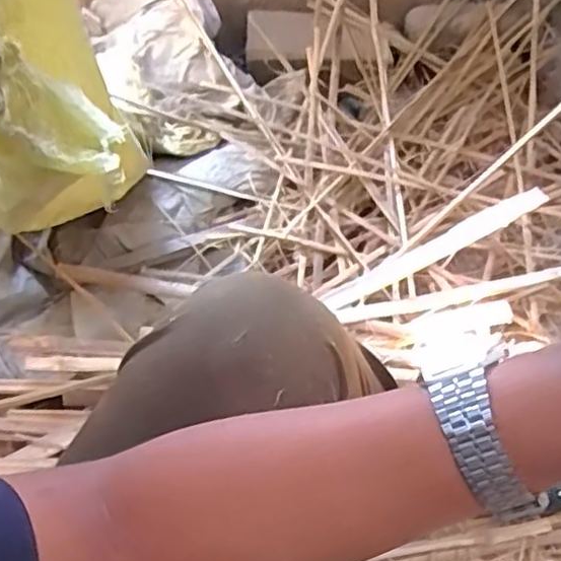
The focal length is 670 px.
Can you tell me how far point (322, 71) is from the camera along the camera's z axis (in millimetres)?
1227

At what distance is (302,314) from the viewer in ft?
1.270

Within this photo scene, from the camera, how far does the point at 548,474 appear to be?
233 millimetres

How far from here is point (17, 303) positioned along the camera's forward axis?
3.072 ft

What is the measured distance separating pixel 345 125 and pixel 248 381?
3.069ft

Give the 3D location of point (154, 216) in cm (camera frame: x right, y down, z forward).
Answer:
(-20.3, -9.7, 106.8)

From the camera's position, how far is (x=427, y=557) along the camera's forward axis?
72.5 centimetres

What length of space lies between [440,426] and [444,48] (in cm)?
122.0

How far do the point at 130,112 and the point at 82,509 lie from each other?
89.2cm

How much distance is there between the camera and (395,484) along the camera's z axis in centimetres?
24.2

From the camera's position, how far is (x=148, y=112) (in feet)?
3.656

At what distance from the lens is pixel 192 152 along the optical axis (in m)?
1.153

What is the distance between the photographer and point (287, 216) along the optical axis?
40.61 inches

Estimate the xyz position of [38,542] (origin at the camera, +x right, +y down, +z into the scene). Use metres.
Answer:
(-0.102, 0.110, 0.261)

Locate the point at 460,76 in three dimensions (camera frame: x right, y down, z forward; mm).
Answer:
(304, -342, 1227)
